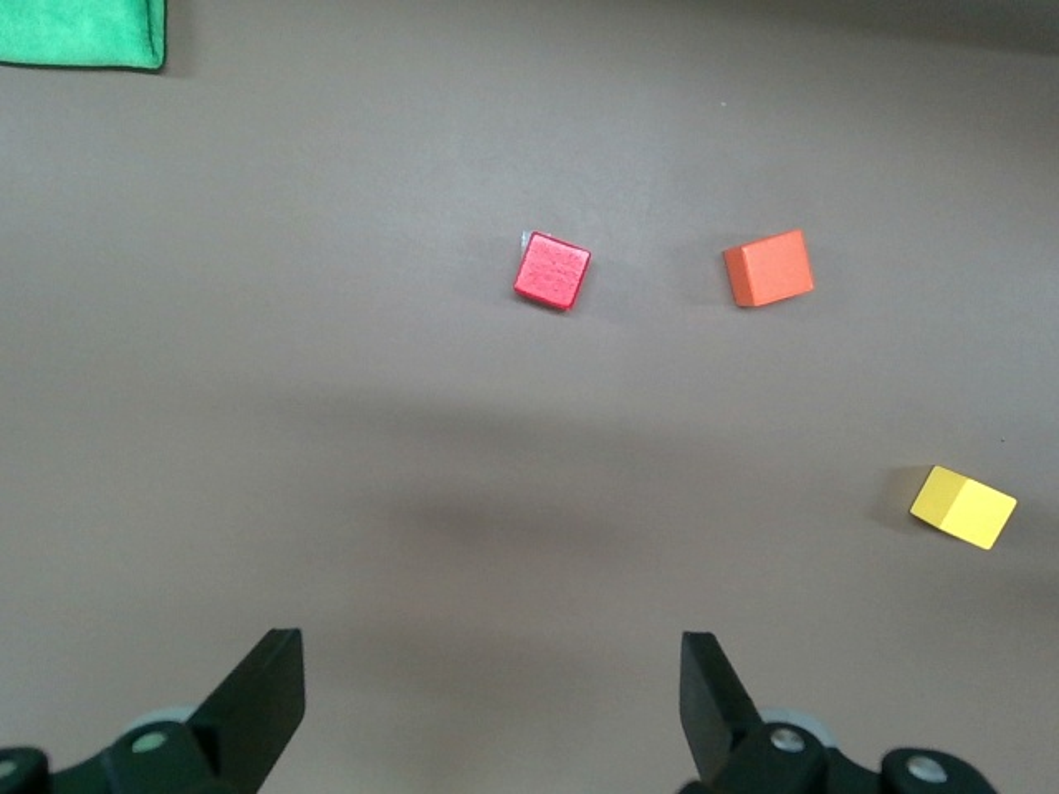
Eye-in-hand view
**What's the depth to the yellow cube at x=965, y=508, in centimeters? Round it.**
54 cm.

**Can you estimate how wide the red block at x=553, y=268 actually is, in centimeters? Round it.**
The red block at x=553, y=268: about 5 cm.

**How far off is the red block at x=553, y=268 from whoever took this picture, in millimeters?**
It's roughly 507 mm from the lens.

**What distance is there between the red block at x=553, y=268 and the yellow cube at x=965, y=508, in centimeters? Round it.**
Around 41 cm.

